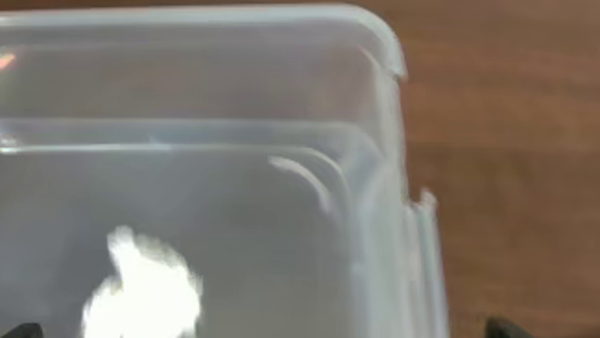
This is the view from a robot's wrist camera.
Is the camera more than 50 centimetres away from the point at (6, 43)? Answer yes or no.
No.
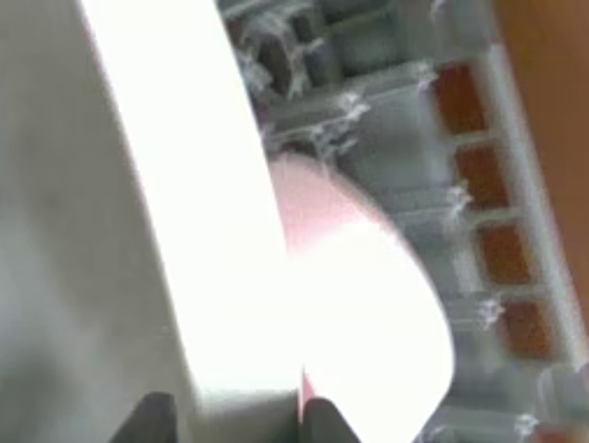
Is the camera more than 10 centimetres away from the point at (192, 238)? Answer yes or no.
No.
